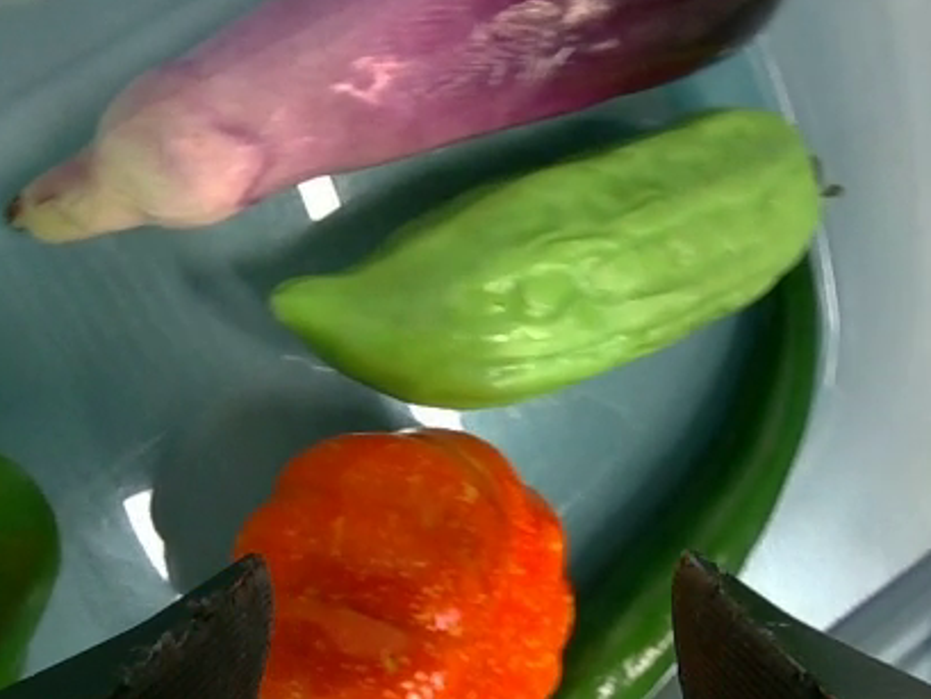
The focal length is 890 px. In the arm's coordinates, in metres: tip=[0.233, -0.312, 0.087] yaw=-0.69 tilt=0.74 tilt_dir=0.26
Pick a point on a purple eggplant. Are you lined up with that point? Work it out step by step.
Purple eggplant: at (474, 23)
Going straight down, the gripper lands at: (441, 549)
Error right in the image ≈ 0.021 m
Error up in the image ≈ 0.090 m
Image right, in the arm's axes = (cos(yaw), sin(yaw)) = (cos(-0.69), sin(-0.69)) = (0.771, -0.637)
Image up, in the arm's axes = (-sin(yaw), cos(yaw)) = (0.637, 0.771)
Move = error right × image right + error up × image up = 0.021 × (0.771, -0.637) + 0.090 × (0.637, 0.771) = (0.074, 0.056) m
New position = tip + move = (0.233, -0.312) + (0.074, 0.056) = (0.307, -0.256) m
Distance to move = √(0.074² + 0.056²) = 0.093 m
Lined up (within 0.02 m)? 0.093 ≥ 0.02, so no
